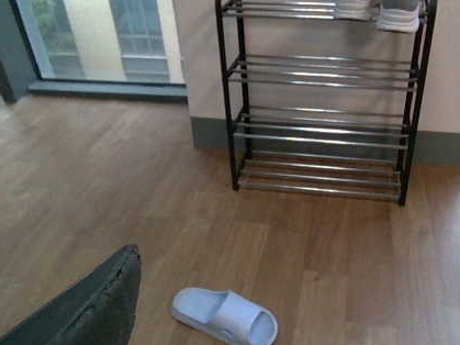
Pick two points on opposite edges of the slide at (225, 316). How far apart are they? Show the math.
True size ≈ 8.3 cm
Opposite edges: (216, 337), (236, 293)
Size in pixels = √((236 − 216)² + (337 − 293)²) = 48 px
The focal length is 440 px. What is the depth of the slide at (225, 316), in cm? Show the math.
Depth = focal length × true size ÷ size in pixels = 440 × 8.3 ÷ 48 = 76.1 cm
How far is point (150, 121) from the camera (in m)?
1.502
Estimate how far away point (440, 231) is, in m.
1.033
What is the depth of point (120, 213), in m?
1.092
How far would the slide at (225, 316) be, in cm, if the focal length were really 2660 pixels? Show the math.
Depth = focal length × true size ÷ size in pixels = 2660 × 8.3 ÷ 48 = 460.0 cm
